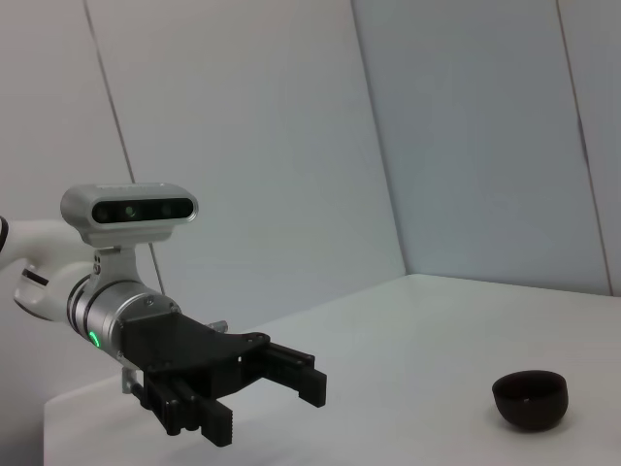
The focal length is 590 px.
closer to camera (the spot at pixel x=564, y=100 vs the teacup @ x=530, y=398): The teacup @ x=530, y=398.
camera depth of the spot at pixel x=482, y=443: 42.0cm.
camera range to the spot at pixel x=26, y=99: 75.4cm.
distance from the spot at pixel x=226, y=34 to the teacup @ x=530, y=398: 65.3cm.
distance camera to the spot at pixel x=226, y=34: 85.8cm.
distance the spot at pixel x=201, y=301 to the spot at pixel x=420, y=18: 50.5cm.
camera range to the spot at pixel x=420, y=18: 81.4cm.
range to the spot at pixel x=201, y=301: 86.1cm.
